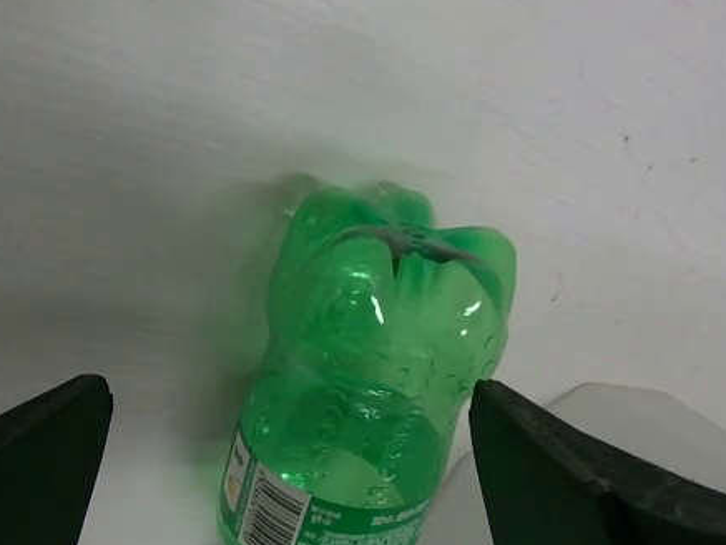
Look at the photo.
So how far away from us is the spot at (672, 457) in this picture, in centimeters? about 25.0 cm
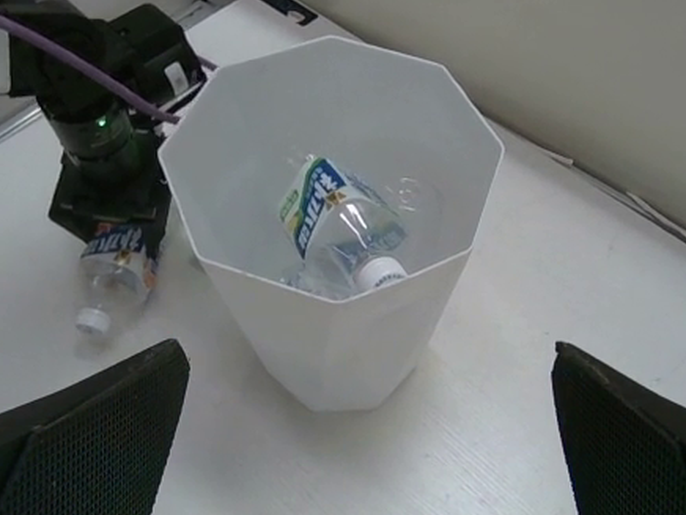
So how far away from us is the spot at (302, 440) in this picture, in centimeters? about 58.6 cm
